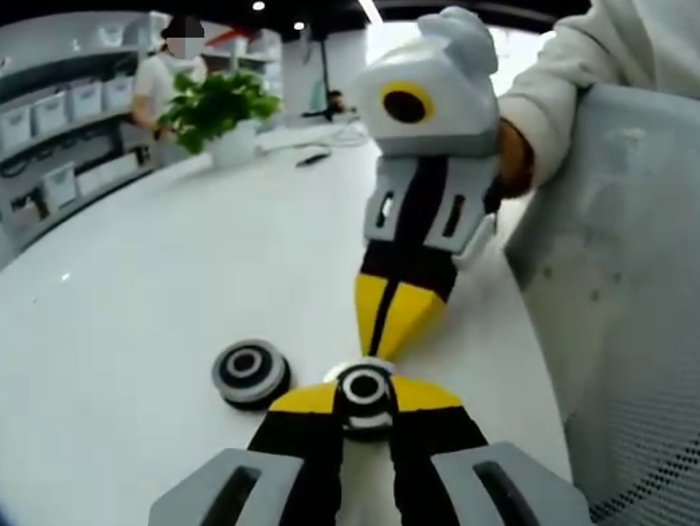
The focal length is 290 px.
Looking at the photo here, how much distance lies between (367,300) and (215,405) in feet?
0.349

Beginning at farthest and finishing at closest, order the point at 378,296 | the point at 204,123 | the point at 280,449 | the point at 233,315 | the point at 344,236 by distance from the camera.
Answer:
1. the point at 204,123
2. the point at 344,236
3. the point at 233,315
4. the point at 378,296
5. the point at 280,449

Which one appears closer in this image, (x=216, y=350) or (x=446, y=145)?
(x=446, y=145)

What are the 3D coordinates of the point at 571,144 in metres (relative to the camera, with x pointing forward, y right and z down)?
(0.190, 0.205, -0.108)

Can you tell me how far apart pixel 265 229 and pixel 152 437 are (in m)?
0.263

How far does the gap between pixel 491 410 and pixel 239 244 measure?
0.936ft

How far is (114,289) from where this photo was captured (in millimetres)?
241

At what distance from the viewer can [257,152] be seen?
88.1cm

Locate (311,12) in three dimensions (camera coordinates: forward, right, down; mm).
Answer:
(3520, -729, -4300)

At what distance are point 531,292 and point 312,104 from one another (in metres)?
2.105

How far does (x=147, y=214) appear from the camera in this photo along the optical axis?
0.466m

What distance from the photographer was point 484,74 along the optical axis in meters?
0.112

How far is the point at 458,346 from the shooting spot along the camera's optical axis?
0.530ft

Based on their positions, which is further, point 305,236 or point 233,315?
point 305,236

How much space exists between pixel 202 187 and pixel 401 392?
0.639 m

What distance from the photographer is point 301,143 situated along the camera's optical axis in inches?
38.44

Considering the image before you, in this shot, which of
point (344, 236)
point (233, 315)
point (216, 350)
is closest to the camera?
point (216, 350)

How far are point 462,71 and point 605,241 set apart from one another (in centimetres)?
16.8

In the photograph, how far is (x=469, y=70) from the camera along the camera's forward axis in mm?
108

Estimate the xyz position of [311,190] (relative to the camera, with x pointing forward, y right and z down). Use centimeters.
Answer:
(44.9, -6.3, -11.6)

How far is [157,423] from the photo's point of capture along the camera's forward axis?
0.393 feet

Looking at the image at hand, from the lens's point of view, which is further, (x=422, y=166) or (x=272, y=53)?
(x=272, y=53)

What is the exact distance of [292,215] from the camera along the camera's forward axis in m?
0.362
